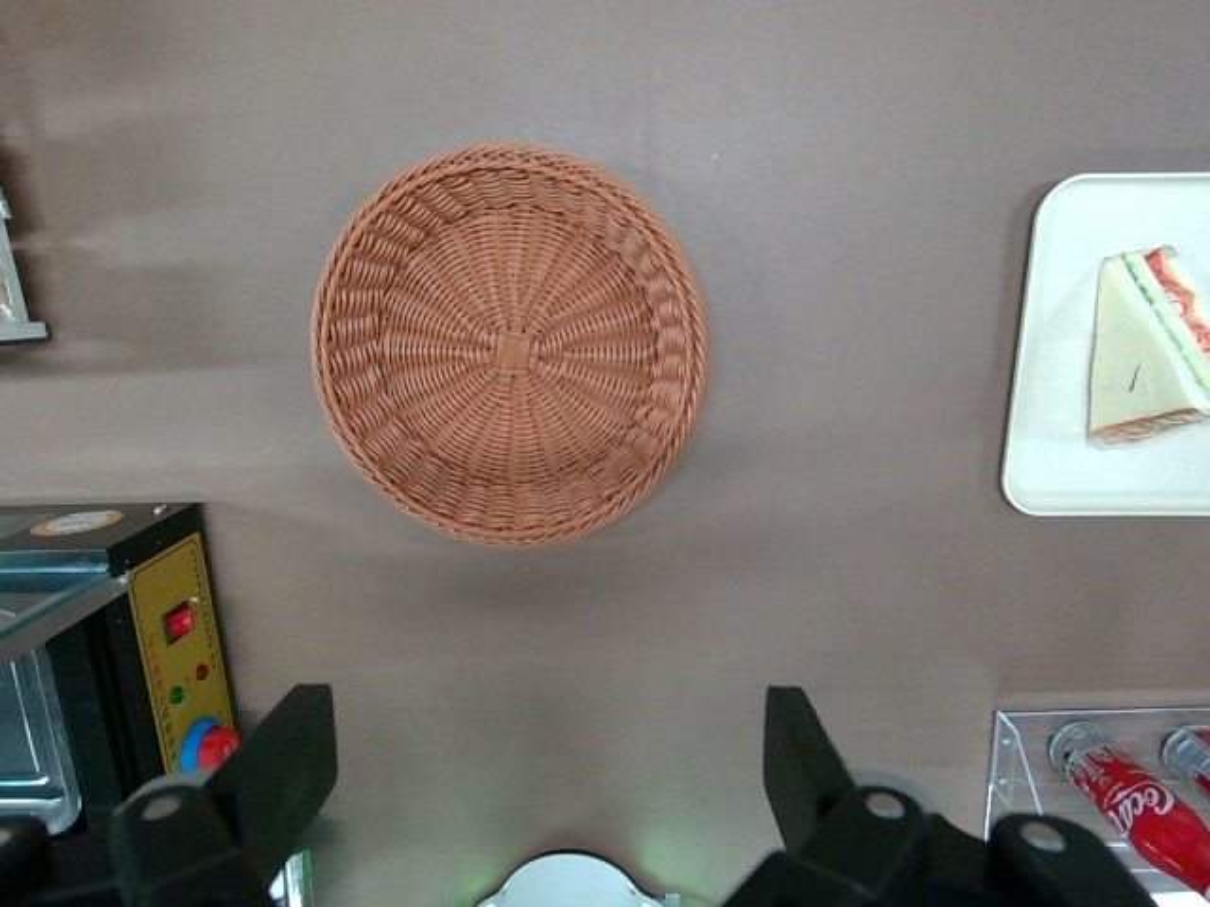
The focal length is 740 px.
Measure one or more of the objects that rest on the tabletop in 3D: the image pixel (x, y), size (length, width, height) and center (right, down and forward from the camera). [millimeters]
- round wicker basket: [509, 342], [283, 283, 56], [-71, -77, 566] mm

